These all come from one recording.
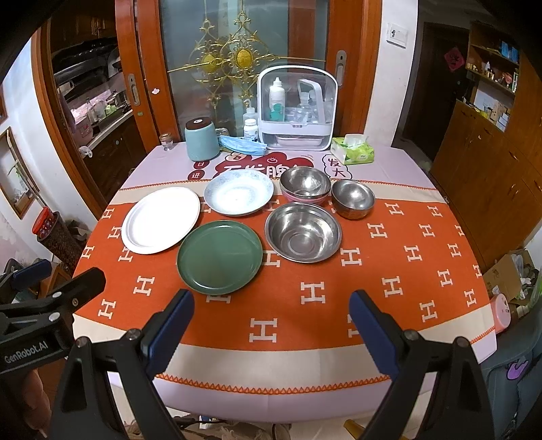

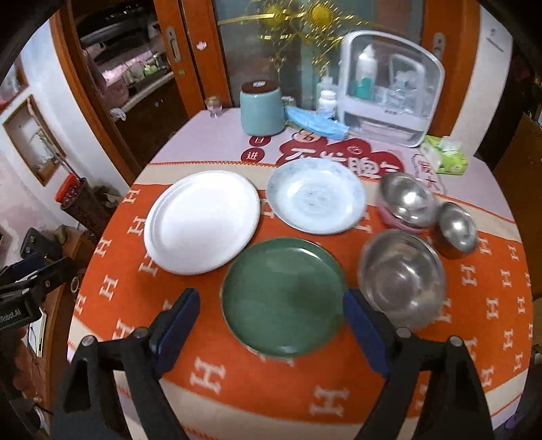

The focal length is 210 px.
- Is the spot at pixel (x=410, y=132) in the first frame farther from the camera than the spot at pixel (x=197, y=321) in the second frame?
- Yes.
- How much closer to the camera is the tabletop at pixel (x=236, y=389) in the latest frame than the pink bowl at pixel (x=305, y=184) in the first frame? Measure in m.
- 0.280 m.
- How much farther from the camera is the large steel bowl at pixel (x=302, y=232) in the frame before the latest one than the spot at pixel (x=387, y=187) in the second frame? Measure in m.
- 0.140 m.
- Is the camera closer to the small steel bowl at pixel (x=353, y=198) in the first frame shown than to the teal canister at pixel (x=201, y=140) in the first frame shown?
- Yes.
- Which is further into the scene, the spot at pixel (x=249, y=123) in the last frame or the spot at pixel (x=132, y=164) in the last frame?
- The spot at pixel (x=132, y=164) in the last frame.
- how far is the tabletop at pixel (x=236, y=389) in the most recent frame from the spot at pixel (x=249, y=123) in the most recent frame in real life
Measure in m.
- 0.551 m.
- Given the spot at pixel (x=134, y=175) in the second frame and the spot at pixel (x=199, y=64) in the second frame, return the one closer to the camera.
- The spot at pixel (x=199, y=64) in the second frame.
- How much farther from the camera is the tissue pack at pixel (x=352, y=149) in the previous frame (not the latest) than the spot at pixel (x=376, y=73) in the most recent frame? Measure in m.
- 0.265 m.
